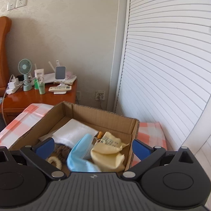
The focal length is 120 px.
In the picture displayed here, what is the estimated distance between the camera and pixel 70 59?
83.6 centimetres

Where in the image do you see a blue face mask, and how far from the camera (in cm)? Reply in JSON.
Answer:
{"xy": [80, 154], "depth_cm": 24.0}

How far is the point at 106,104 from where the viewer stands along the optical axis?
1110 mm

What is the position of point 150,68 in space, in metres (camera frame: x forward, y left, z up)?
(0.505, -0.208, 0.167)

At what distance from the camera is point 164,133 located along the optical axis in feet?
1.36

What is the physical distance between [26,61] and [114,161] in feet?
2.43

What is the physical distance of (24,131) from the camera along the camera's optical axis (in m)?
0.34

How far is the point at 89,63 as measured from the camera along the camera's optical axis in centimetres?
88.2

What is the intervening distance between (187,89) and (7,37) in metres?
1.14

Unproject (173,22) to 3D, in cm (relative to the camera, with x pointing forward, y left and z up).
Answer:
(30.3, -24.9, 29.3)

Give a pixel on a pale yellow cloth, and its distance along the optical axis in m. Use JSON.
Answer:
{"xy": [107, 154], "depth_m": 0.272}

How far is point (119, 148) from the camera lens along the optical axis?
0.29 metres

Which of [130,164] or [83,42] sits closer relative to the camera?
[130,164]

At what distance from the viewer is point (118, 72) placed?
93.7 centimetres

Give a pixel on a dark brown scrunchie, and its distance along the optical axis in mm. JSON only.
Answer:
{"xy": [62, 152], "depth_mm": 254}

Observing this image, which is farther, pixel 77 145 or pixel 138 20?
pixel 138 20

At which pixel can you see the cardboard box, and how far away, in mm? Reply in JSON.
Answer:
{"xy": [104, 116], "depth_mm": 363}

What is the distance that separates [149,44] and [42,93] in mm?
640

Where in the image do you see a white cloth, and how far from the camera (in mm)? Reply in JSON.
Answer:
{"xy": [75, 131], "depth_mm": 321}

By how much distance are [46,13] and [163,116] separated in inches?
37.68

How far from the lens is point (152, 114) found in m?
0.51

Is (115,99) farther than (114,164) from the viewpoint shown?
Yes
